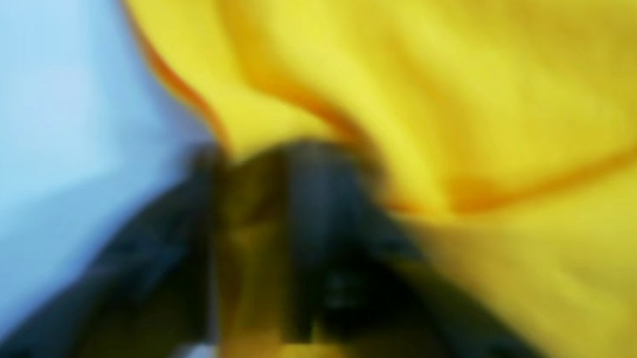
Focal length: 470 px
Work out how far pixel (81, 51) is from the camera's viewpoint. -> 4.2 in.
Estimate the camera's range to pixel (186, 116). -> 4.2 in.
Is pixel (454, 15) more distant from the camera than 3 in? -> Yes.
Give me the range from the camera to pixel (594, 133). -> 5.1 in.
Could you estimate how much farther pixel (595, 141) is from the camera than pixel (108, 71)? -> 0.9 in.
